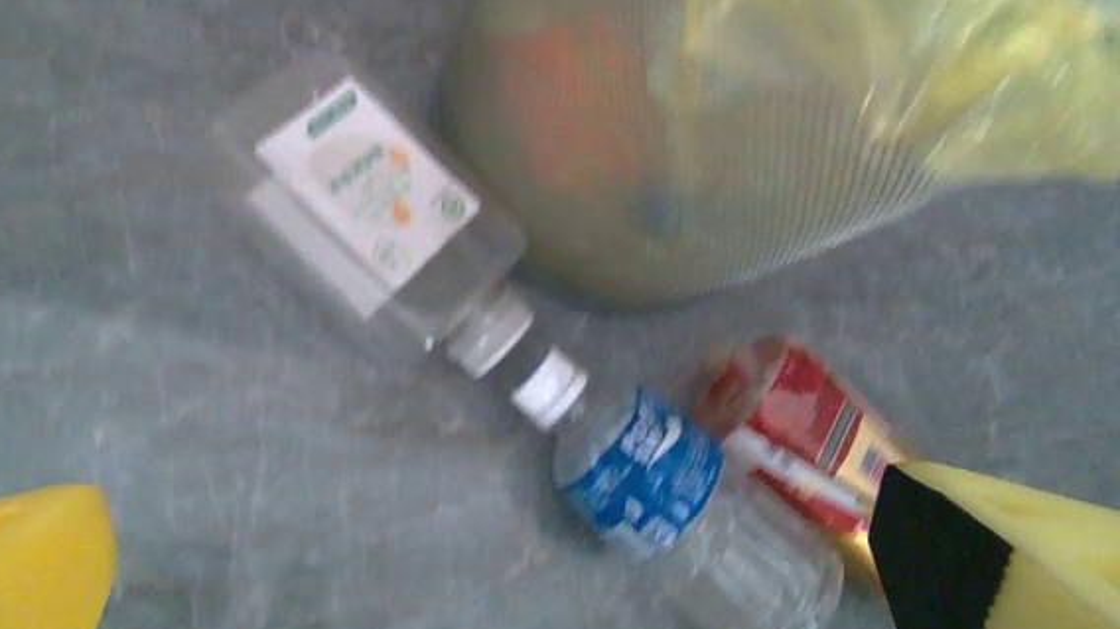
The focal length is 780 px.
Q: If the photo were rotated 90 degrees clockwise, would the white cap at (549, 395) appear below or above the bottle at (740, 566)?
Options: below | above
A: above
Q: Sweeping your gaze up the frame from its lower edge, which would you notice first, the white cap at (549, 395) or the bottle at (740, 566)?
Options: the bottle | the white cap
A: the bottle
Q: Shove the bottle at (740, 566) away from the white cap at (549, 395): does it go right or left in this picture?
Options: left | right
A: right
